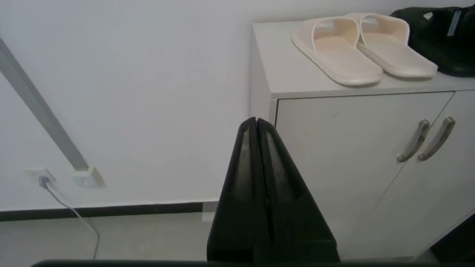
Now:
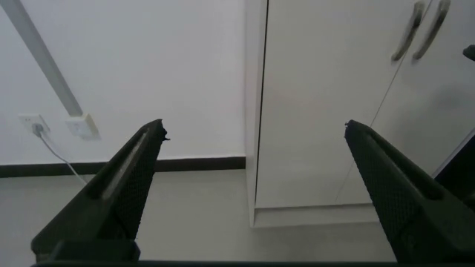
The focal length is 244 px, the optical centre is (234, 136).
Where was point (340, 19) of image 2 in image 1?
[347, 136]
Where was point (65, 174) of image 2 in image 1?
[68, 217]
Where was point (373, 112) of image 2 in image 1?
[377, 197]
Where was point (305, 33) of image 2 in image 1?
[312, 148]
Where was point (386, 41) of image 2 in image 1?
[392, 148]
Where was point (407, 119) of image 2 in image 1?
[411, 201]
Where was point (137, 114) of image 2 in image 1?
[142, 167]
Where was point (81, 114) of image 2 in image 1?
[86, 168]
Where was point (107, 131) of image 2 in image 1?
[112, 181]
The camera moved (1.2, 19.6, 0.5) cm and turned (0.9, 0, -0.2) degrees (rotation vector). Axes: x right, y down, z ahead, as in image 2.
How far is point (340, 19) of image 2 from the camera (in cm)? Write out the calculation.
Match in image 1: (347, 136)
Lens distortion: small
With the camera's turn undone = (347, 136) rotated by (-0.9, 0, 0.2) degrees = (347, 140)
Disparity in y = 140 - 19 = 121 px
Pixels from centre = 140 - 136 = 4 px
Depth = (focal length * move down - pixels from centre * move ahead) / disparity = (244 * 19.6 - 4 * 0.5) / 121 = (4782.4 - 2) / 121 = 4780.4 / 121 = 39.5 cm
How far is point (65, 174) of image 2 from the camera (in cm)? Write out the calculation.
Match in image 1: (68, 217)
Lens distortion: small
With the camera's turn undone = (68, 217) rotated by (-0.9, 0, 0.2) degrees = (67, 221)
Disparity in y = 221 - 174 = 47 px
Pixels from centre = 221 - 136 = 85 px
Depth = (focal length * move down - pixels from centre * move ahead) / disparity = (244 * 19.6 - 85 * 0.5) / 47 = (4782.4 - 42.5) / 47 = 4739.9 / 47 = 100.8 cm
